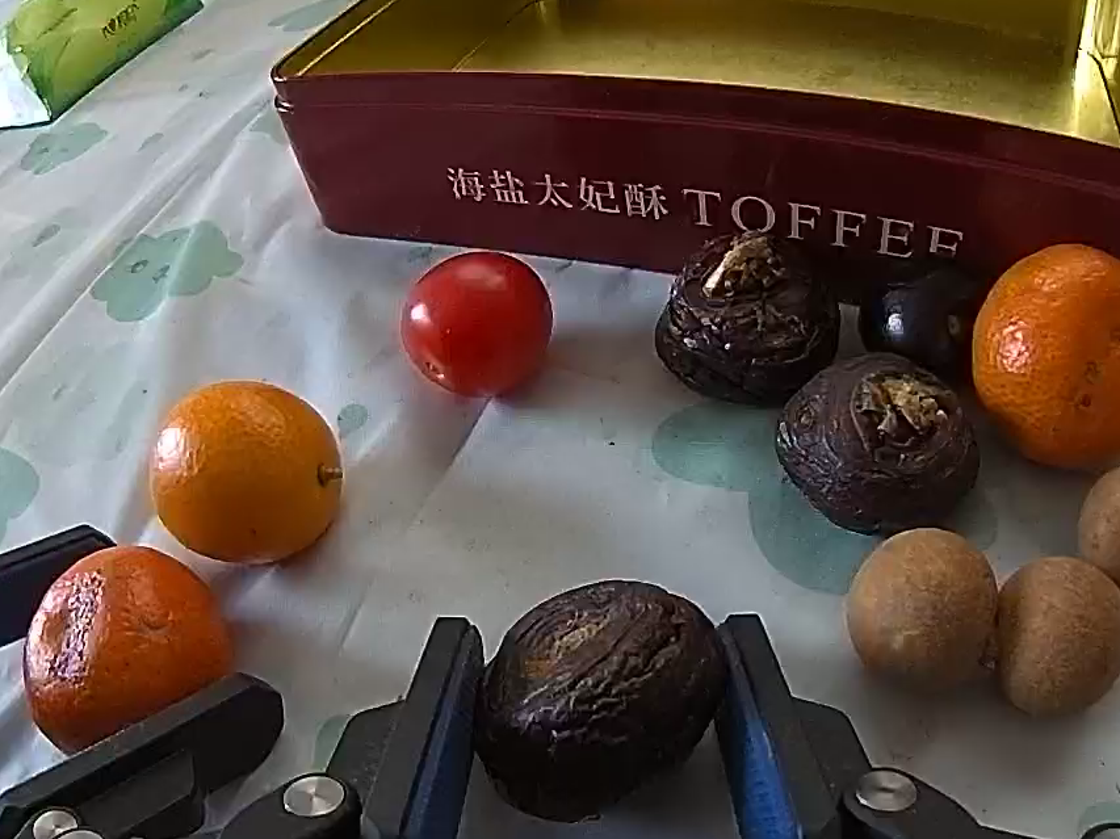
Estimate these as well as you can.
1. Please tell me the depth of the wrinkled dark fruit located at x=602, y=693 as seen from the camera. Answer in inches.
About 3.9 in.
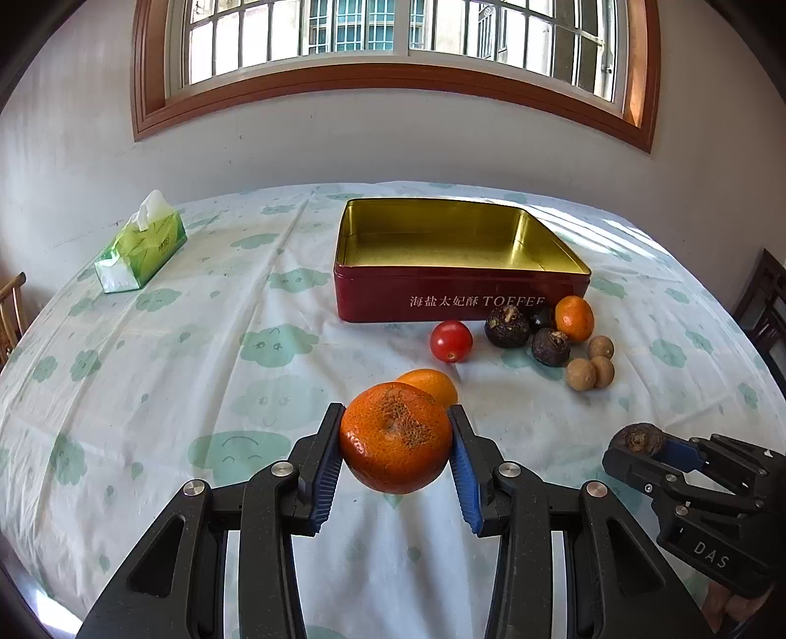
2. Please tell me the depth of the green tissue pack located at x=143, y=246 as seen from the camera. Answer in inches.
About 11.1 in.
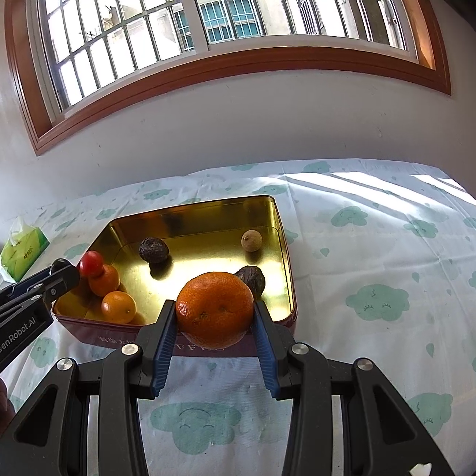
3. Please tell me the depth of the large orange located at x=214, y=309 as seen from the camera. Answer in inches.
About 4.0 in.
